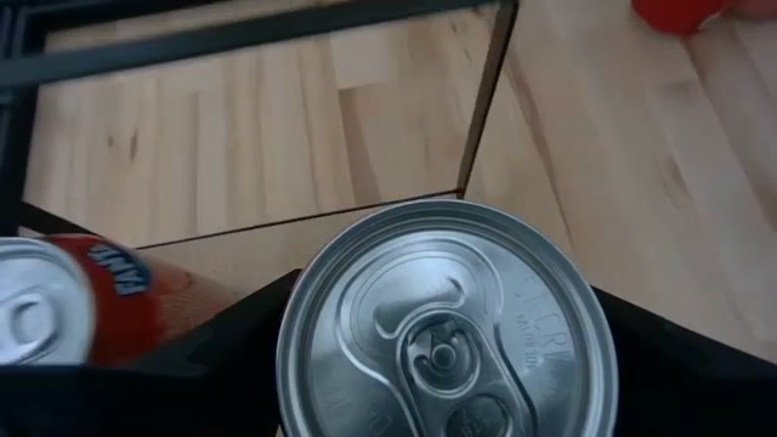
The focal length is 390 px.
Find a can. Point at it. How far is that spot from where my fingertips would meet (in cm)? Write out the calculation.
Where the fingertips would meet: at (427, 291), depth ≈ 11.0 cm
Can: at (446, 340), depth ≈ 6.4 cm
Forward = object depth - fingertip depth = 6.4 - 11.0 = -4.6 cm
Right of the fingertips ≈ -0.1 cm
Down from the fingertips ≈ 0.0 cm
Total distance = sqrt(forward^2 + right^2 + down^2) = sqrt((-4.6)^2 + (-0.1)^2 + 0.0^2) = 4.6 cm
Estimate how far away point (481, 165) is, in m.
0.285
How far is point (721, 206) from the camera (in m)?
0.266
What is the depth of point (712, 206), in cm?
26.6
